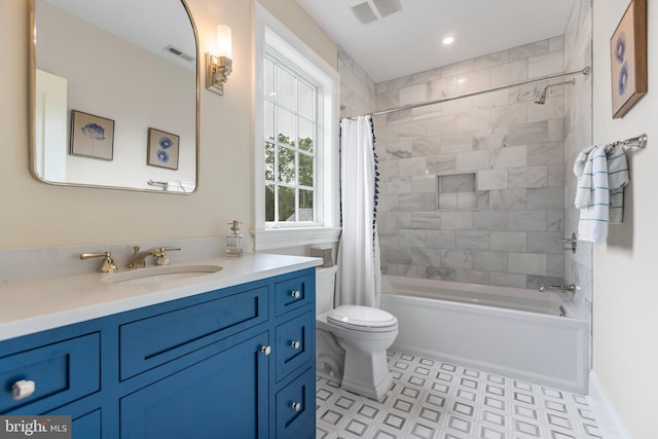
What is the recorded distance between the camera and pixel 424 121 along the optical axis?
3.23 m

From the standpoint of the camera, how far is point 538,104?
267 centimetres

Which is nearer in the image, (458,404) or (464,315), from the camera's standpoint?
(458,404)

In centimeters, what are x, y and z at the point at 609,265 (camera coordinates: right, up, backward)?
(145, -24, -158)

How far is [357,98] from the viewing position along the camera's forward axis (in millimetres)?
3078

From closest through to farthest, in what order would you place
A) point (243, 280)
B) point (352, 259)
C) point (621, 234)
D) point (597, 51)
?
point (243, 280)
point (621, 234)
point (597, 51)
point (352, 259)

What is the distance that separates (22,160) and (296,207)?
1627 millimetres

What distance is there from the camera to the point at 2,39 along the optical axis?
94 centimetres

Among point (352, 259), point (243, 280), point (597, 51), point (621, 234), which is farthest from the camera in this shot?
point (352, 259)

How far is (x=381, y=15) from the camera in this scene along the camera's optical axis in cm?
228

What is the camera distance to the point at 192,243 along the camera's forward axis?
56.5 inches

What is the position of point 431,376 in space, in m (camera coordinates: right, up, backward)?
(0.70, -1.08, -2.10)

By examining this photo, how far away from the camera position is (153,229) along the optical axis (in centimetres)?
131

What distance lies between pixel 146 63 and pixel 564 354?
281 centimetres

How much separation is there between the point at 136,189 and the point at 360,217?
1654 mm

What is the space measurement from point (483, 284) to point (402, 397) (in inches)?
61.7

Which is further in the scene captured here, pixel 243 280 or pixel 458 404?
pixel 458 404

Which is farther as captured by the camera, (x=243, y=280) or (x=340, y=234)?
(x=340, y=234)

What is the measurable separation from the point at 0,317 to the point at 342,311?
1706 mm

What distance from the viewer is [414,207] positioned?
129 inches

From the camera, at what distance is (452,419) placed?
5.39 feet

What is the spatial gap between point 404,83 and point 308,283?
2.81 m

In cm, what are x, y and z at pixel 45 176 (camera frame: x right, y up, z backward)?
(-94, 14, -101)
